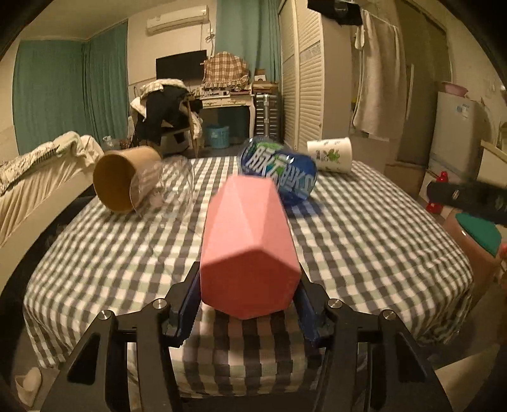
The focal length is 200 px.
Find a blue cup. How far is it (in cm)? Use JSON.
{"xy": [279, 173], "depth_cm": 21.1}
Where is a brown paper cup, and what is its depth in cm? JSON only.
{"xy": [122, 182], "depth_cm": 26.8}
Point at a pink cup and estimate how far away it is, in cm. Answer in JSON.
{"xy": [249, 234], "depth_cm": 9.1}
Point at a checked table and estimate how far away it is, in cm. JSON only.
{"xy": [364, 241], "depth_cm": 18.1}
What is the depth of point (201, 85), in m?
2.065
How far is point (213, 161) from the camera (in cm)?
39.9
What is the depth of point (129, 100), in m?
2.240
